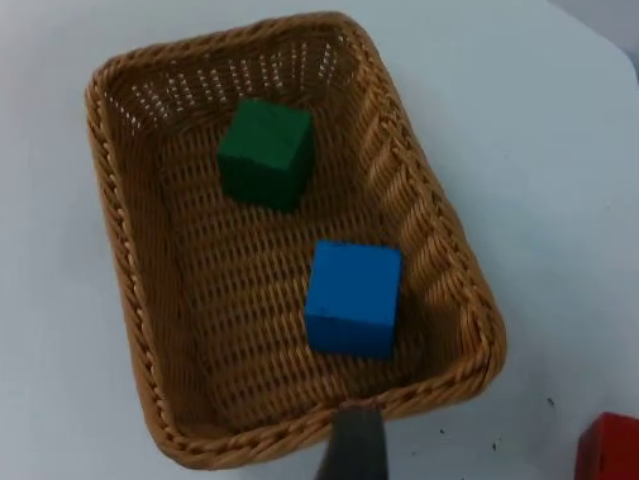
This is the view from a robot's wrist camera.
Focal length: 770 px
Euclidean the point at <261, 189>–the red cube at <637, 473>:
272mm
the red cube at <637, 473> distance from lens:
390mm
distance camera to the point at <411, 145>:
480mm
range offset the point at <471, 152> behind the point at <180, 454>:
176mm
the point at <448, 479> depth:
439mm
the point at <133, 103> depth (from camera):
532mm
depth at the point at <261, 189>:
503mm
